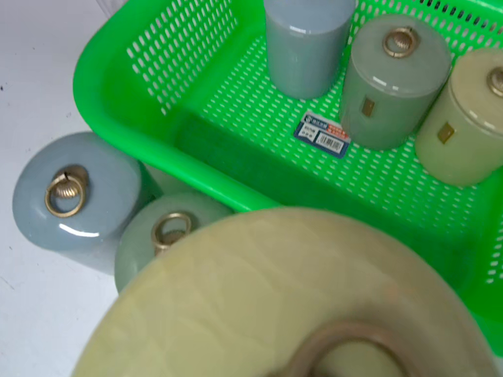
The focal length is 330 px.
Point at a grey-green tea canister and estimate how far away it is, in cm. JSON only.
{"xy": [400, 54], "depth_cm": 25.1}
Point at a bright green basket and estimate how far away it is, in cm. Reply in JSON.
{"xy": [177, 97], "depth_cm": 32.1}
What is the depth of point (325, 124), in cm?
33.3
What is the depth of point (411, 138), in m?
0.331
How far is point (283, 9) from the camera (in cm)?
27.9
